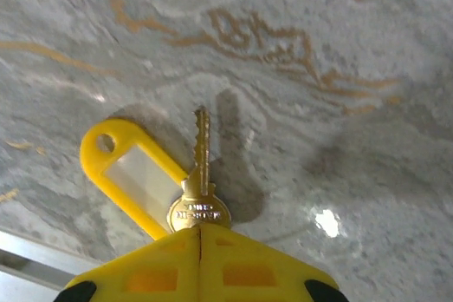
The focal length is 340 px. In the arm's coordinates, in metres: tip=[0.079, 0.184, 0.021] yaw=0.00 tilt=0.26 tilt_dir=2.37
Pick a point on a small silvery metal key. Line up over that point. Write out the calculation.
Small silvery metal key: pixel (197, 206)
Going straight down, the gripper lands at: (206, 221)
Gap right in the picture ≈ -0.001 m
Gap up in the picture ≈ 0.008 m
Picture right, in the arm's axes = (cos(yaw), sin(yaw)) = (cos(0.00), sin(0.00)) = (1.000, 0.000)
Picture up, in the arm's axes = (-sin(yaw), cos(yaw)) = (0.000, 1.000)
Move = gap right * picture right + gap up * picture up = -0.001 * (1.000, 0.000) + 0.008 * (0.000, 1.000) = (-0.001, 0.008) m
Target = tip + move = (0.079, 0.184) + (-0.001, 0.008) = (0.078, 0.192) m
Distance to move = sqrt((-0.001)^2 + 0.008^2) = 0.008 m
Lined up before the move (within 0.02 m)? 0.008 < 0.02, so yes
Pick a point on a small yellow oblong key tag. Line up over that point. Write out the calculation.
Small yellow oblong key tag: pixel (122, 160)
Going straight down, the gripper lands at: (206, 221)
Gap right in the picture ≈ -0.025 m
Gap up in the picture ≈ 0.019 m
Picture right, in the arm's axes = (cos(yaw), sin(yaw)) = (cos(0.00), sin(0.00)) = (1.000, 0.000)
Picture up, in the arm's axes = (-sin(yaw), cos(yaw)) = (0.000, 1.000)
Move = gap right * picture right + gap up * picture up = -0.025 * (1.000, 0.000) + 0.019 * (0.000, 1.000) = (-0.025, 0.019) m
Target = tip + move = (0.079, 0.184) + (-0.025, 0.019) = (0.054, 0.203) m
Distance to move = sqrt((-0.025)^2 + 0.019^2) = 0.031 m
Lined up before the move (within 0.02 m)? 0.031 >= 0.02, so no
